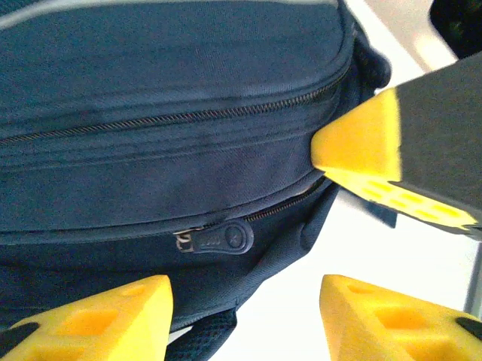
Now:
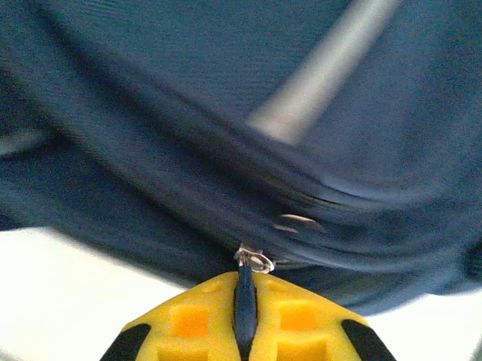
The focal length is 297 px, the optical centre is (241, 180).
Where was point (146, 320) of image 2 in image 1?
on the gripper
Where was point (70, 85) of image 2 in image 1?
out of view
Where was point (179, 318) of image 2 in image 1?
on the gripper
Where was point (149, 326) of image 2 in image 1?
on the gripper
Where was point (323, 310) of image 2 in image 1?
on the gripper
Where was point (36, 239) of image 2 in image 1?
out of view
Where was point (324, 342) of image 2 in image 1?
on the gripper
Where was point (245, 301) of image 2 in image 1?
on the gripper
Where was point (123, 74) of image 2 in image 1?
out of view
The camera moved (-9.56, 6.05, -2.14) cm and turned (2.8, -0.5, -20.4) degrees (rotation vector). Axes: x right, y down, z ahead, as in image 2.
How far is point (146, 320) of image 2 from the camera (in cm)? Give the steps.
Same point in image 1: it moves with the camera, so can't triangulate
Depth ≈ 6.5 cm
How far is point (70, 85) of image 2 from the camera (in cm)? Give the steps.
Same point in image 1: out of view, so can't triangulate
Depth ≈ 8.9 cm
